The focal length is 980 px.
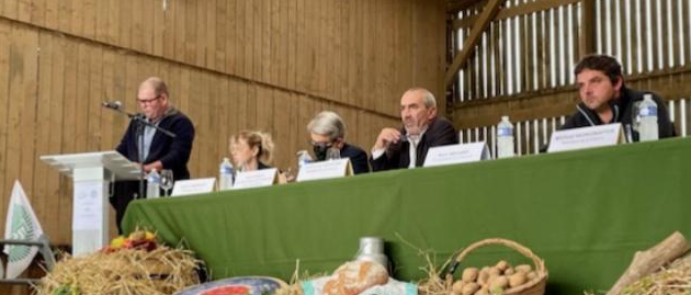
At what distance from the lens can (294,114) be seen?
10.2 metres

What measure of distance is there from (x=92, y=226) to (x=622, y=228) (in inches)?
125

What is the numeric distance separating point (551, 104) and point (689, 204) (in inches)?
352

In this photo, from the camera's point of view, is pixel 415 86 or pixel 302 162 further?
pixel 415 86

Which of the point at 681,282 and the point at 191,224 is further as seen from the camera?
the point at 191,224

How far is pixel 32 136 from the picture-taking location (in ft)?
25.9

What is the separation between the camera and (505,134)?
11.2ft

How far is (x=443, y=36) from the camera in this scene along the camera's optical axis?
41.1ft

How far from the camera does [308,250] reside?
144 inches

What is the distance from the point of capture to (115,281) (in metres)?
3.86

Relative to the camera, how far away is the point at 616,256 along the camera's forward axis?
2769 mm

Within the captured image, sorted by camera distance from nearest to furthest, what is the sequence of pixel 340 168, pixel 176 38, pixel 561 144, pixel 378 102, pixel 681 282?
1. pixel 681 282
2. pixel 561 144
3. pixel 340 168
4. pixel 176 38
5. pixel 378 102

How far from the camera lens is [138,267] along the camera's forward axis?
154 inches

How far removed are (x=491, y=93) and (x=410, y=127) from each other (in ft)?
24.8

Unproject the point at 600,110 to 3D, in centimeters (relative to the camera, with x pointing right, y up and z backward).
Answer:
(103, 15, -391)

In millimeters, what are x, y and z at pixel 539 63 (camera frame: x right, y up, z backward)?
(2333, 1017, -11728)

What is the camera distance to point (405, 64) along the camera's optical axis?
38.7 feet

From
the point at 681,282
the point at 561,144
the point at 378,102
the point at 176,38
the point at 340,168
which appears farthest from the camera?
the point at 378,102

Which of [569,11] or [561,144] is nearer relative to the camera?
[561,144]

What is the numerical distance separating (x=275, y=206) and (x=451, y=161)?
792 mm

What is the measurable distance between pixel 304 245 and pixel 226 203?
1.66 feet

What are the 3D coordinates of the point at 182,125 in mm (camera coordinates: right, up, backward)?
(-966, 129, -5858)

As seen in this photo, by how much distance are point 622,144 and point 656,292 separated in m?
0.67
